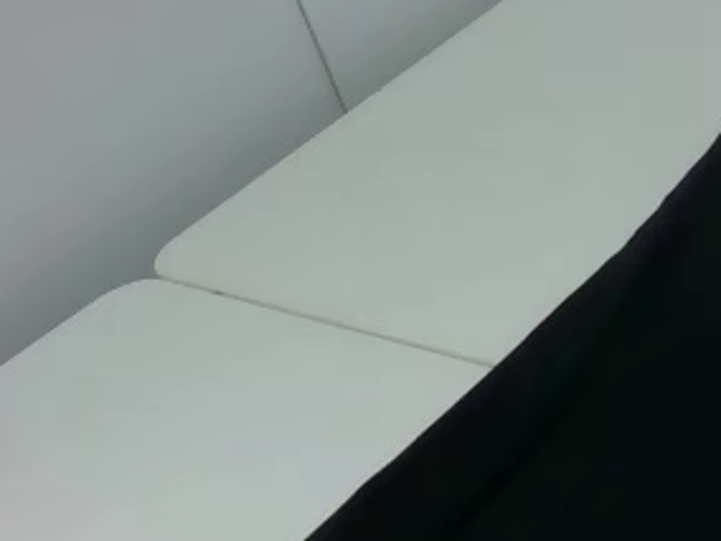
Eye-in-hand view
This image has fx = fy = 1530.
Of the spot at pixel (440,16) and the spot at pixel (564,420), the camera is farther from the spot at pixel (440,16).
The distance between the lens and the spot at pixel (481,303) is 638 mm.
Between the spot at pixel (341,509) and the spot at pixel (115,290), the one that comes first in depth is the spot at pixel (341,509).
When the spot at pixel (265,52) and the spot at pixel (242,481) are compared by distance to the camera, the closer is the spot at pixel (242,481).
